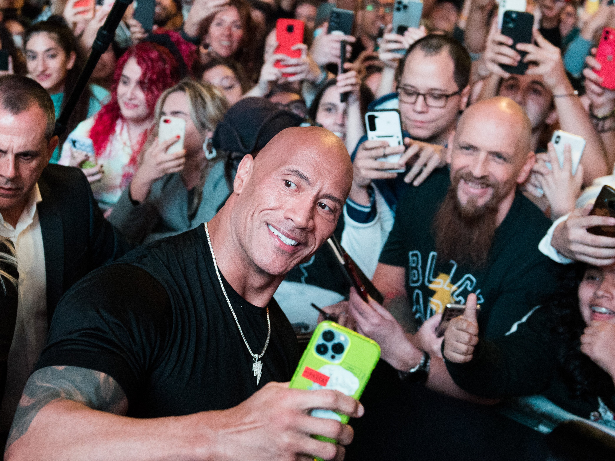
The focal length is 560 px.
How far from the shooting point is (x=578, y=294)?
214 cm

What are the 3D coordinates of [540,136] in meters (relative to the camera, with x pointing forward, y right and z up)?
(3.54, 1.48, 0.60)

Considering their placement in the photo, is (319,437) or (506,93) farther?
(506,93)

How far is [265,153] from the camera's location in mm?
1524

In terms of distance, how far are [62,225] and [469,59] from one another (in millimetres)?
2288

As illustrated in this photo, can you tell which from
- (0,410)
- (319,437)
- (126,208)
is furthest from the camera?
(126,208)

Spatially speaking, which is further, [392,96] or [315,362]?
[392,96]

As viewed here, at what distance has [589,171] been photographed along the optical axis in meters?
2.83

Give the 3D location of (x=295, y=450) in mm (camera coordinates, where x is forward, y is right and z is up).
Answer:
(909, -19, -359)

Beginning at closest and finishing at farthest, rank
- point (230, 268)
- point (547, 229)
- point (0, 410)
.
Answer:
point (230, 268), point (0, 410), point (547, 229)

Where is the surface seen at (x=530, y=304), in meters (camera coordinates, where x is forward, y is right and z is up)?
(2.28, 0.91, -0.30)

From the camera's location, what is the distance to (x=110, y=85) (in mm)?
4219

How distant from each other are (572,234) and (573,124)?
1.07m

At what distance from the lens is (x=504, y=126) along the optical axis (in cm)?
248

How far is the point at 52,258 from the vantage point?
1.99 metres

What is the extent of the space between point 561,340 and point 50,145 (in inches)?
80.8

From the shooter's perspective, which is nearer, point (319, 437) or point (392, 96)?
point (319, 437)

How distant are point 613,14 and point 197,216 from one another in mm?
2795

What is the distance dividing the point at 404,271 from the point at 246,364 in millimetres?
1543

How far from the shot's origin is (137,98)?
3.52 m

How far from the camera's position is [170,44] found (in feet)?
12.8

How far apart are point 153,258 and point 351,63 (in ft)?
8.40

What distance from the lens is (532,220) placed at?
8.11 feet
